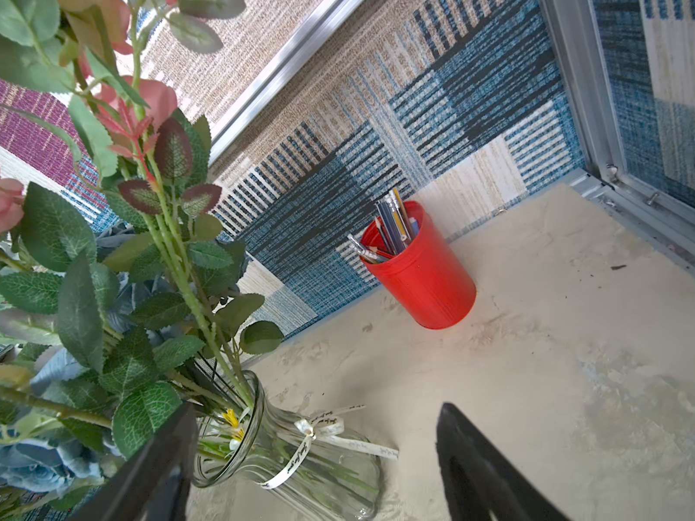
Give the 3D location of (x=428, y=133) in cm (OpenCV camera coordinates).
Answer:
(12.2, -18.2, 45.6)

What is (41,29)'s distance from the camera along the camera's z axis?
0.117m

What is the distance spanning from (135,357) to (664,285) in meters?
0.486

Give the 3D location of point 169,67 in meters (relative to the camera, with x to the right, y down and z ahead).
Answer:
(-0.242, -0.243, 0.377)

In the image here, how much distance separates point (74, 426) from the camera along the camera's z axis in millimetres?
170

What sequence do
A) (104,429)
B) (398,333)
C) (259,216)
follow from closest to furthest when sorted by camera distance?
(104,429) → (398,333) → (259,216)

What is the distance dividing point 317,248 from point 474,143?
31.2cm

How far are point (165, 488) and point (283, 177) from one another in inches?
18.22

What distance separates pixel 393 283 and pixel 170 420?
335mm

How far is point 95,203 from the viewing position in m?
0.481

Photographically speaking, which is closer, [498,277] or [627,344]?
[627,344]

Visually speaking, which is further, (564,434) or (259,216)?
(259,216)

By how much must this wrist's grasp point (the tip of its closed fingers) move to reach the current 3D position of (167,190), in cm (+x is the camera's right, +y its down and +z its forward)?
(-10.8, -9.1, 8.1)

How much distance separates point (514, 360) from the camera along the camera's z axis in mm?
364

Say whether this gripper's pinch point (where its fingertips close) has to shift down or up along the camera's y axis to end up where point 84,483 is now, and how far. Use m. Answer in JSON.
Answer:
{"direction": "down", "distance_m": 0.086}

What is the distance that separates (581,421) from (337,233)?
1.320 ft

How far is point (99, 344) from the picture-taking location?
16.4cm

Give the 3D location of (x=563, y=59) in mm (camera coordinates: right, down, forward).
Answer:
(273, -239, 392)

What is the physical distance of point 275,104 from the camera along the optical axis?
42.1 cm

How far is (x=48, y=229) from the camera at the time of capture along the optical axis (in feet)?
0.535

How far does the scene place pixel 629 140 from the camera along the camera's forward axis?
425 mm

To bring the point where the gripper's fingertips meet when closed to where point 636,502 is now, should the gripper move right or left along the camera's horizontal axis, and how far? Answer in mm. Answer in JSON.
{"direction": "right", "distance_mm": 233}

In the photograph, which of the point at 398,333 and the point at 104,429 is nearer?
the point at 104,429

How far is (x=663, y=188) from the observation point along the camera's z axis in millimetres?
418

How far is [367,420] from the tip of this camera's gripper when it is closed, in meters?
0.379

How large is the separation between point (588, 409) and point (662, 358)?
0.252 ft

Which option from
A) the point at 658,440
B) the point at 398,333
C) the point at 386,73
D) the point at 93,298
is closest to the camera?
the point at 93,298
